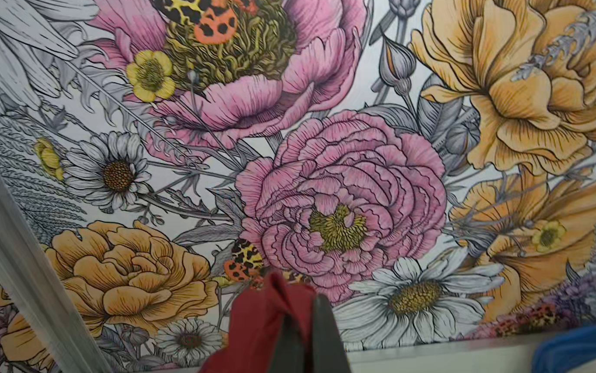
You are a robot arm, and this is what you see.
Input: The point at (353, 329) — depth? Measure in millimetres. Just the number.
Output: 629
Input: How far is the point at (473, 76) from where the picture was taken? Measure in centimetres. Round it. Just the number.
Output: 37
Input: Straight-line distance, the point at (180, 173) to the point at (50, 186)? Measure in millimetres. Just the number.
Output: 185
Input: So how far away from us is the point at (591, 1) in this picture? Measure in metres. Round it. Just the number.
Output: 0.32
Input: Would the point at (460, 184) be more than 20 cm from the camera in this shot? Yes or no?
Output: yes
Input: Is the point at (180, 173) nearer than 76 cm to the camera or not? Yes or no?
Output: yes
